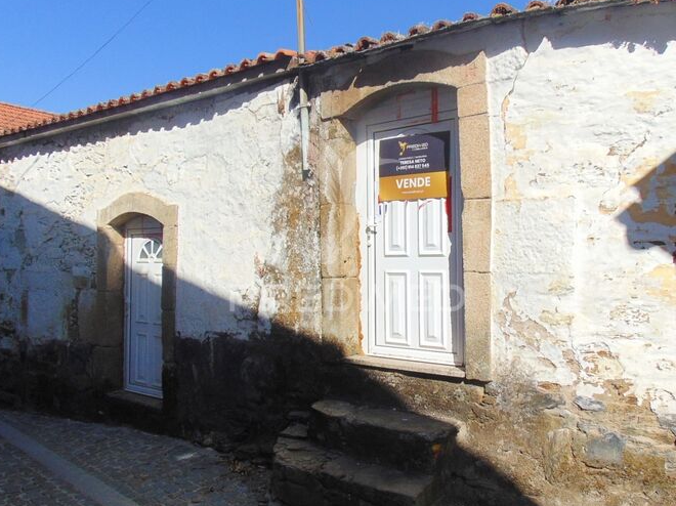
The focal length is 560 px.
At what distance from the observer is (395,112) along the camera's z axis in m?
4.72

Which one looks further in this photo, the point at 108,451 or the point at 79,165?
the point at 79,165

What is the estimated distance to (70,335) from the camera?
7295 mm

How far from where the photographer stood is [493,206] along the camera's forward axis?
400cm

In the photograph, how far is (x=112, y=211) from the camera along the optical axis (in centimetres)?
681

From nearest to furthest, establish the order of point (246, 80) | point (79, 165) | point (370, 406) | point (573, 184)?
point (573, 184) < point (370, 406) < point (246, 80) < point (79, 165)

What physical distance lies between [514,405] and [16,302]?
7.14m

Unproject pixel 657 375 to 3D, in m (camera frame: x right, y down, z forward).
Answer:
(1.97, 0.76, 3.40)

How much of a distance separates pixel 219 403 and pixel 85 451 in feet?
5.12

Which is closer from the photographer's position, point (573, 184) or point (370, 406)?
point (573, 184)

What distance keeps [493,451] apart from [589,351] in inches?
38.7

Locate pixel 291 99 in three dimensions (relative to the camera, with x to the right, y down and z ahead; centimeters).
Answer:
(-43, -142, 518)

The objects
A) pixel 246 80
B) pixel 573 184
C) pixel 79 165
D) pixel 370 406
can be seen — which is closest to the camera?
pixel 573 184

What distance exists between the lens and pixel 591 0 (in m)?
3.51

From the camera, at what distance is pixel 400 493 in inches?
141

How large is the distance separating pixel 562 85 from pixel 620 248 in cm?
116

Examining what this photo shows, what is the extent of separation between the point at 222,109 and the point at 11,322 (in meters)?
4.91

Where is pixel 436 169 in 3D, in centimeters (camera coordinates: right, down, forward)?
(81, -68, 452)

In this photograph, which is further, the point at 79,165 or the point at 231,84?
the point at 79,165

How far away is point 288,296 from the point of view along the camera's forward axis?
515 cm

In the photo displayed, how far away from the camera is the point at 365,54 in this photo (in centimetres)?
454

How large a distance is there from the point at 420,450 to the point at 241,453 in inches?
85.4

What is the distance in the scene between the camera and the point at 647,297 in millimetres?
3450
